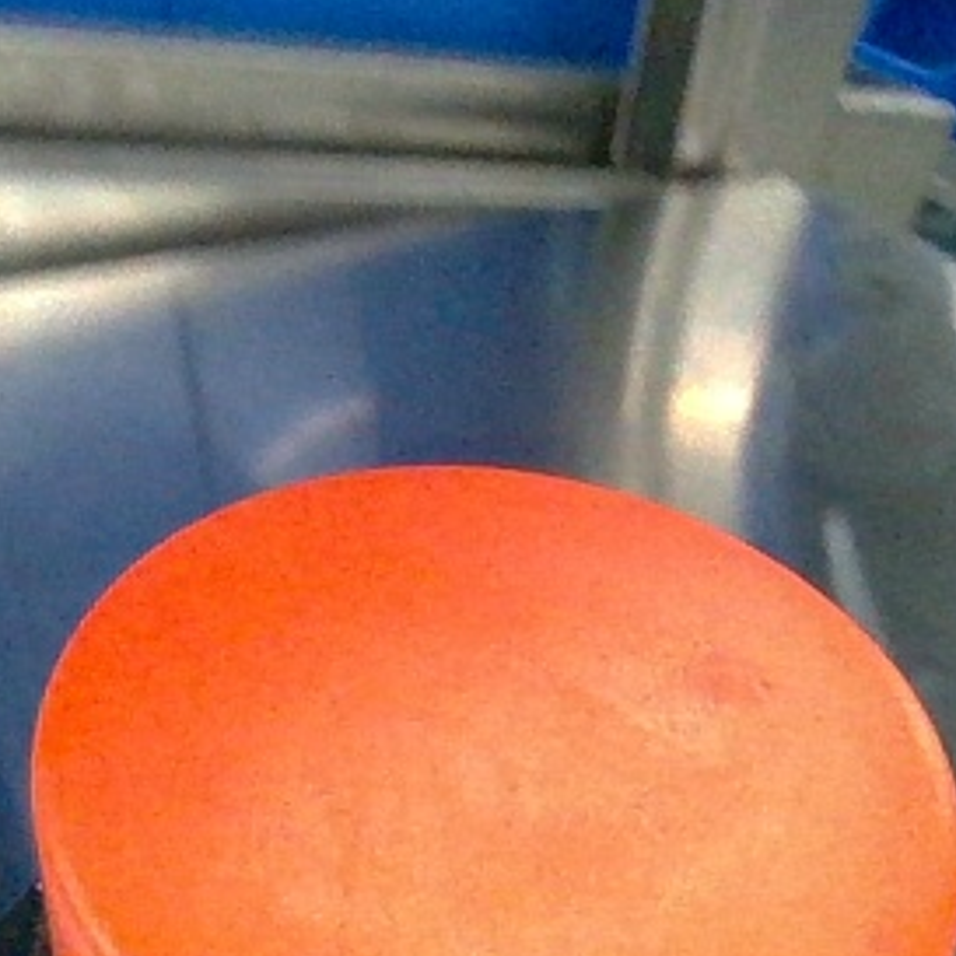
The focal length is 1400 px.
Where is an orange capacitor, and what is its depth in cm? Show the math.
Location: (502, 842)
Edges: (54, 947), (954, 947)
Size in pixels = 954 − 54 = 900 px
Physical size ≈ 4.3 cm
Depth = focal length × physical size / size in pixels = 1400 × 4.3 / 900 = 6.7 cm
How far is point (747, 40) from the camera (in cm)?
47.9
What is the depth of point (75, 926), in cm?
6.4
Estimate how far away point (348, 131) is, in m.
0.490
